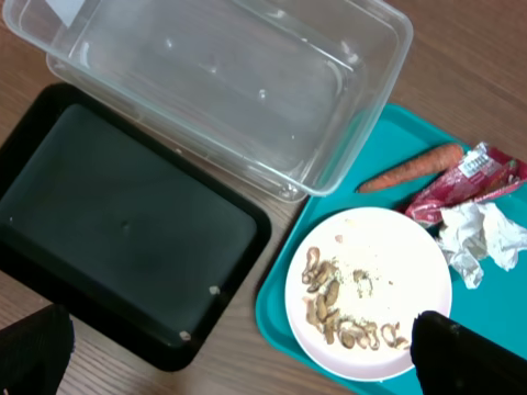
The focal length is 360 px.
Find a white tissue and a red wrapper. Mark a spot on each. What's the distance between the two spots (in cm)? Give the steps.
White tissue: at (480, 234), depth ≈ 37.9 cm
Red wrapper: at (490, 175), depth ≈ 39.7 cm
Offset across the image ≈ 6.9 cm
Depth offset = 39.7 - 37.9 = 1.8 cm
Distance = sqrt(offset across the image^2 + depth offset^2) = sqrt(6.9^2 + 1.8^2) = 7.1 cm
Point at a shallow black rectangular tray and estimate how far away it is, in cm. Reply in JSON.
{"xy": [90, 213], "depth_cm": 38.0}
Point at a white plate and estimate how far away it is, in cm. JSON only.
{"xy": [388, 241], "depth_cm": 40.0}
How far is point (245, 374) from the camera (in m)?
0.39
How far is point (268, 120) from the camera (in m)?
0.40
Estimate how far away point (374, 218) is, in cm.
39.5
